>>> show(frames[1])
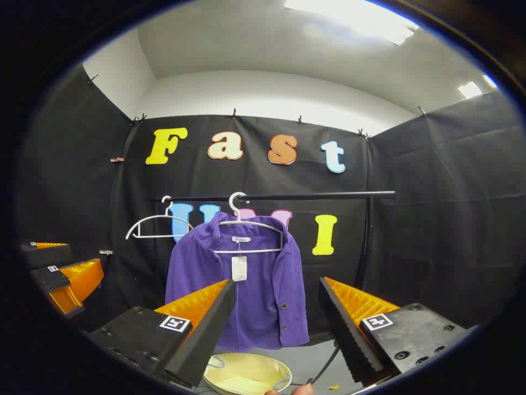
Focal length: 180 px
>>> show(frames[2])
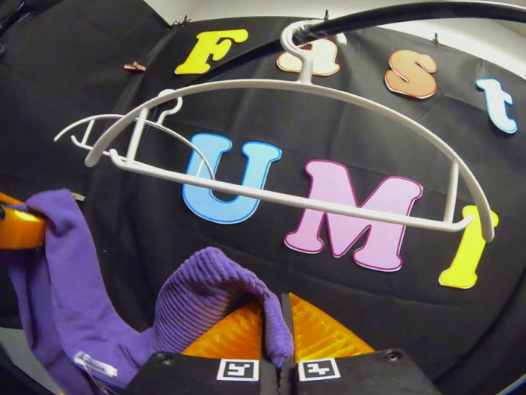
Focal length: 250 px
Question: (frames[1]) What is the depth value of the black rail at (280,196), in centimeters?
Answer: About 44.2 centimeters

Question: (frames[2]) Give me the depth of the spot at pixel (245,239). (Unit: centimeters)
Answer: About 74.8 centimeters

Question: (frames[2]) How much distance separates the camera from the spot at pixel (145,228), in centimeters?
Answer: About 87.1 centimeters

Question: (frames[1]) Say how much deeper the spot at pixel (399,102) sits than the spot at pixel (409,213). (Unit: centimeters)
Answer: About 69.5 centimeters

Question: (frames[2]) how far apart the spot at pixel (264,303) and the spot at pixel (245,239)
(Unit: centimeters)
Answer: About 63.7 centimeters

